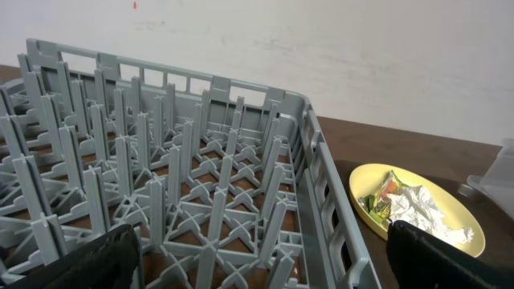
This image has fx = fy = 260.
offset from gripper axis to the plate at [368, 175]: Right 17.9 centimeters, down 16.0 centimeters.
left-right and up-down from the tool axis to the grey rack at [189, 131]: Left 8.3 centimeters, down 5.1 centimeters.
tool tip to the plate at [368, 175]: 37.6 centimeters.
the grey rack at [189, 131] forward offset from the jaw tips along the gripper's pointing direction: 21.8 centimeters.
